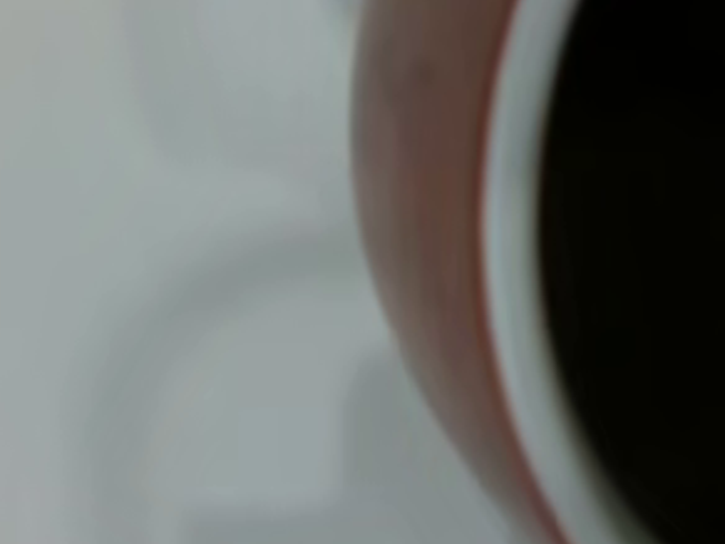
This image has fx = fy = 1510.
(1) depth from camera for the spot at pixel x=212, y=535
Solution: I'd say 19.0 centimeters.
(2) Quick one: depth of the spot at pixel x=16, y=93?
Solution: About 18.0 centimeters from the camera.
(3) What depth does the camera see the spot at pixel x=400, y=480 at?
Solution: I'd estimate 18.9 centimeters.
(4) How far away from the viewer does the spot at pixel x=11, y=294 sit?
Solution: It's roughly 18.4 centimeters from the lens.
(5) What is the depth value of the spot at pixel x=269, y=540?
Solution: About 19.1 centimeters from the camera.
